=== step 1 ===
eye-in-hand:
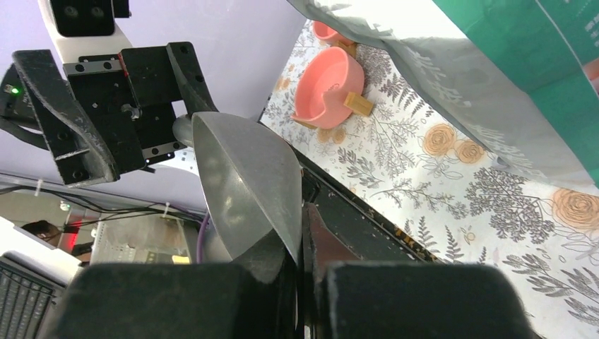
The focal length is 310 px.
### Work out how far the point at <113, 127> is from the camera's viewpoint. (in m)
0.249

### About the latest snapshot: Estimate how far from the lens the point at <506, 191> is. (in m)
0.289

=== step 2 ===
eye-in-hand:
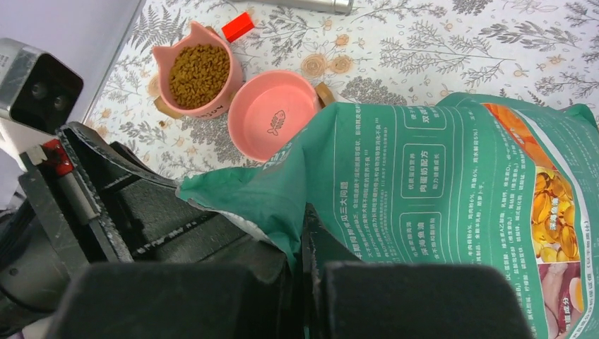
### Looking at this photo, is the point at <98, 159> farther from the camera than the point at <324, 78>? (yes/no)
No

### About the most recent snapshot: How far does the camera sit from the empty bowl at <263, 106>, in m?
0.437

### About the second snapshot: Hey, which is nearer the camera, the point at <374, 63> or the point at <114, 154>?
point at <114, 154>

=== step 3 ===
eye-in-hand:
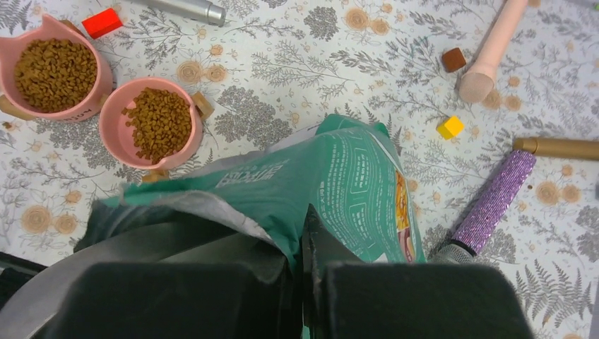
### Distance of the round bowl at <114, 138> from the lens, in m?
0.416

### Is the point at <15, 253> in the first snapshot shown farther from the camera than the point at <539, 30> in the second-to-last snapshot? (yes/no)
Yes

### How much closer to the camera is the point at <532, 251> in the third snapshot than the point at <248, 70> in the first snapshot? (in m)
0.296

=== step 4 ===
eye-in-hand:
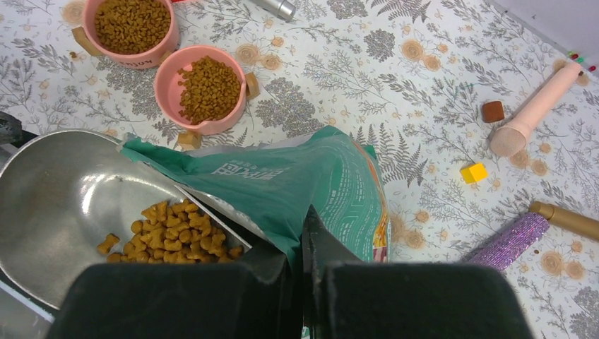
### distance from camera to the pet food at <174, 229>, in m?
0.150

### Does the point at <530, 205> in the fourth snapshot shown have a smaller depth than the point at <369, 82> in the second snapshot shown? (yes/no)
No

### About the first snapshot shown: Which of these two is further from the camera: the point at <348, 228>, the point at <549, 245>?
point at <348, 228>

